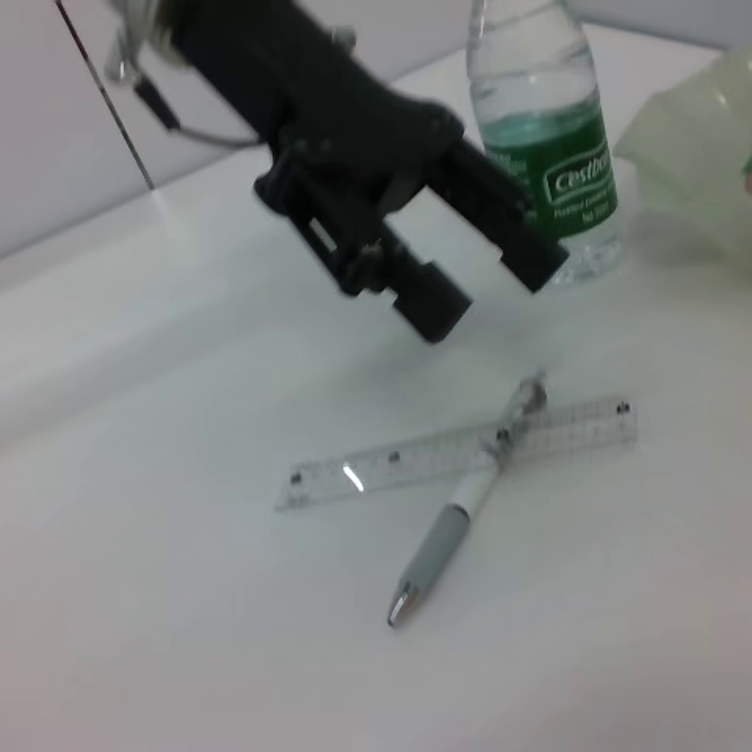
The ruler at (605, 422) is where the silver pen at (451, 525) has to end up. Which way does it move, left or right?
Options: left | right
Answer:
right
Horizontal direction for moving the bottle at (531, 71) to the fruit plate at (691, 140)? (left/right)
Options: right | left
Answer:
right
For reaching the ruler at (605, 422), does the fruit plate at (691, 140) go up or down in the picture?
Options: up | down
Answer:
down
